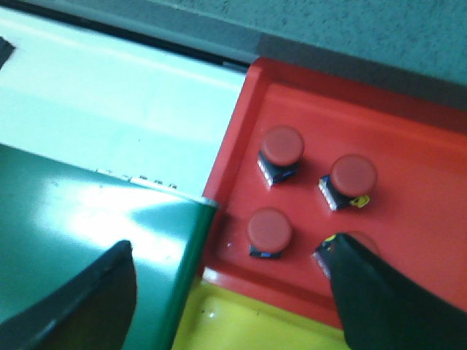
Question: The red tray @ [408, 146] right of the gripper? (Y/N)
Answer: Y

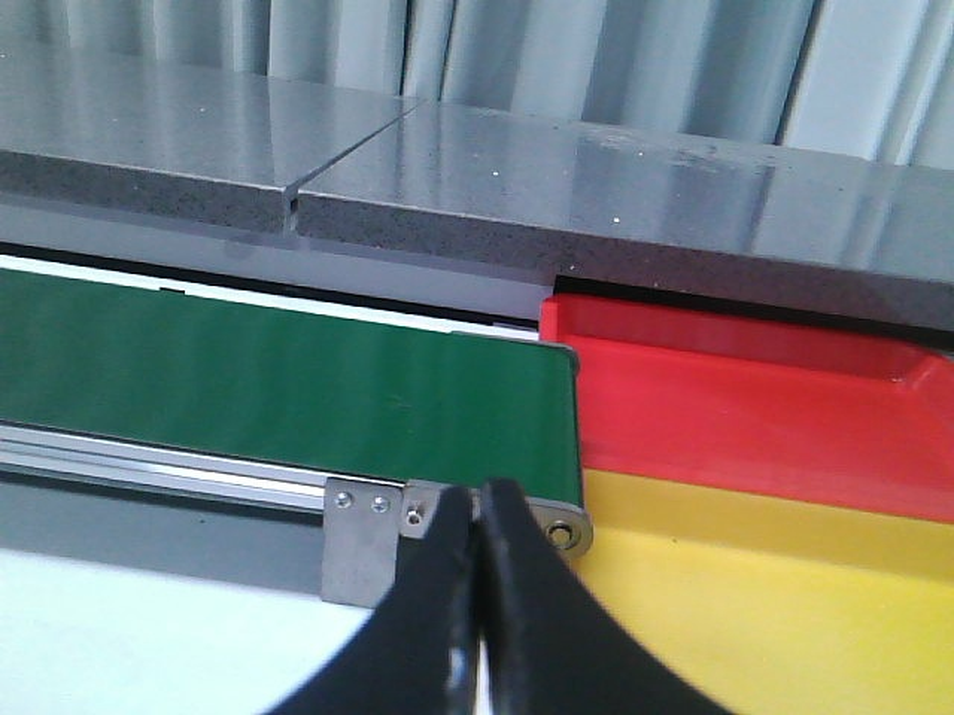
Question: The yellow tray @ [760, 611] right of the gripper? (Y/N)
Answer: Y

